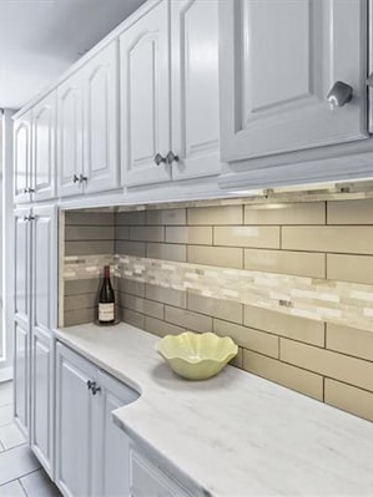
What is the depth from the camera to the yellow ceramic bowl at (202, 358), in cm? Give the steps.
Edges: (156, 348), (238, 352)
Real span across the view ≈ 31.8 cm
Apparent span = √((238 - 156)² + (352 - 348)²) = 82 px
Focal length ≈ 390 px
Depth = focal length × real span / apparent span = 390 × 31.8 / 82 = 151.2 cm
